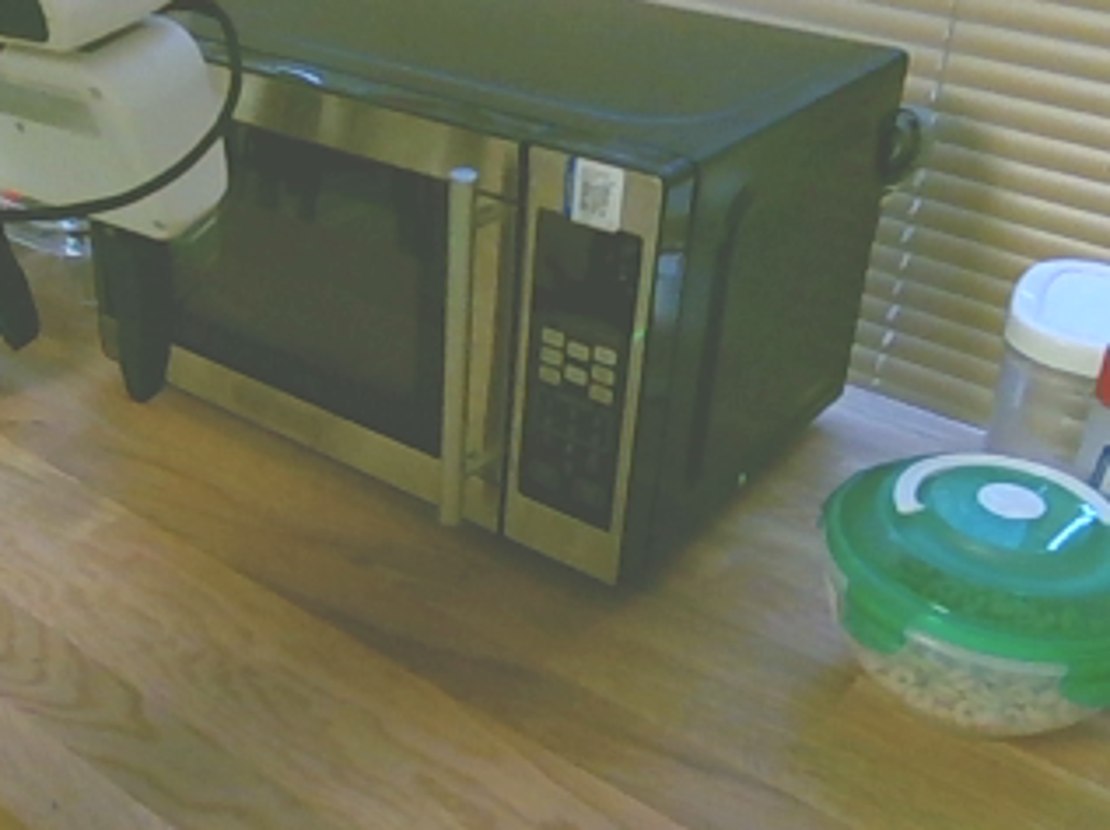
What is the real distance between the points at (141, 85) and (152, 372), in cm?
15.4
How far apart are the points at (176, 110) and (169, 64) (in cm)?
1.6
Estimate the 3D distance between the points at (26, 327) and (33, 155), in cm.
13.0
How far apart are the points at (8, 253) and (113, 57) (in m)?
0.175
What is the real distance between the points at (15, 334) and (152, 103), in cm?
19.7
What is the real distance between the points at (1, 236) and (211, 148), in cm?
15.5
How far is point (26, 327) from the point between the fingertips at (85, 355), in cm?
4.0
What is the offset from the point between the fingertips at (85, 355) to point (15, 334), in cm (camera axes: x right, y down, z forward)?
-3.7, -1.1, 1.5
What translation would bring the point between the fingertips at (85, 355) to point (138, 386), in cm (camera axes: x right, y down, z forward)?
3.0, 1.6, -3.5
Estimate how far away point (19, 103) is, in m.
0.544
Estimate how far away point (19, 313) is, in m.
0.656
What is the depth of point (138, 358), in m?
0.598
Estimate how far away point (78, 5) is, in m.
0.474
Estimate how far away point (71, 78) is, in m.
0.504
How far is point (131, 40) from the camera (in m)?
0.499
